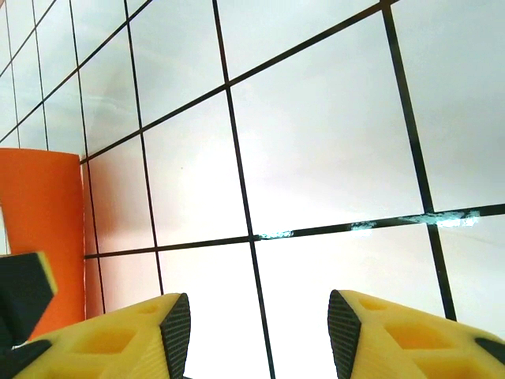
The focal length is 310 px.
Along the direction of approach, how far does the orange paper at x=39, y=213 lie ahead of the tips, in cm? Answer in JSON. {"estimate_cm": 17.4}
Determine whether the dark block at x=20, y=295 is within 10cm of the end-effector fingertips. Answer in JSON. {"estimate": false}
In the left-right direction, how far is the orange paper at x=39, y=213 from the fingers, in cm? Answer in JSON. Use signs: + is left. {"left_cm": 19.7}
